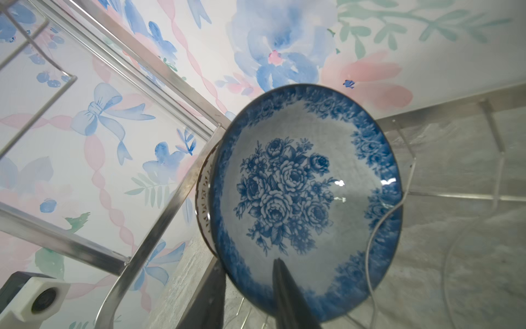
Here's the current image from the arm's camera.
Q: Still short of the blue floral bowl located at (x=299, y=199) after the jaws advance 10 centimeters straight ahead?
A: nope
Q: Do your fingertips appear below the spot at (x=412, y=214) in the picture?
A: yep
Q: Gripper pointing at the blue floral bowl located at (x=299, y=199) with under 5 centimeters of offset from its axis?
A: yep
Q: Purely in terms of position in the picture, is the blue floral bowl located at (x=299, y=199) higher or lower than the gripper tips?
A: higher
